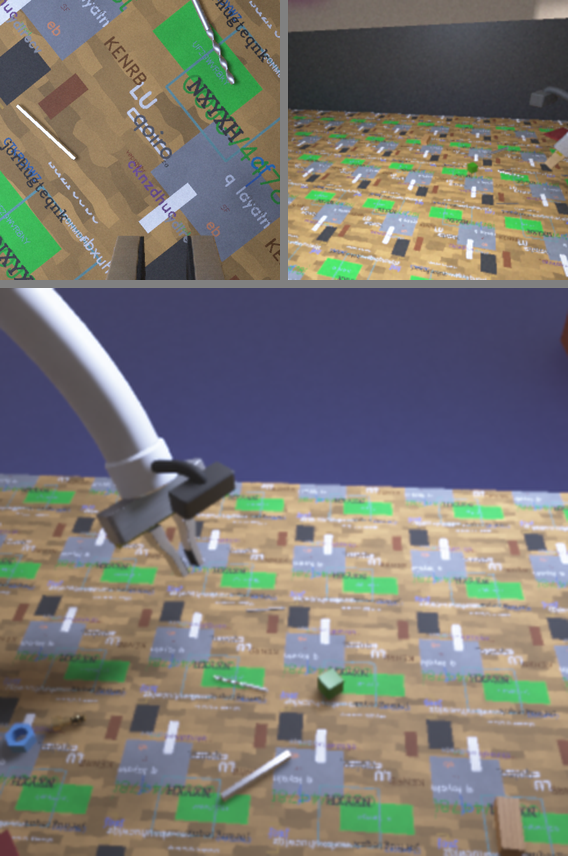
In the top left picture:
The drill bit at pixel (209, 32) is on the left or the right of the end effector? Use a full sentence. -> From the hand's current position, the drill bit at pixel (209, 32) is to the right.
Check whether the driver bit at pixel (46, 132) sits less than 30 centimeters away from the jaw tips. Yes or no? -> yes
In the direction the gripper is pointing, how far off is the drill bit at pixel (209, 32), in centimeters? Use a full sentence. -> Projected onto the approach axis, the distance from the fingertips to the drill bit at pixel (209, 32) comes to 12.8 centimeters.
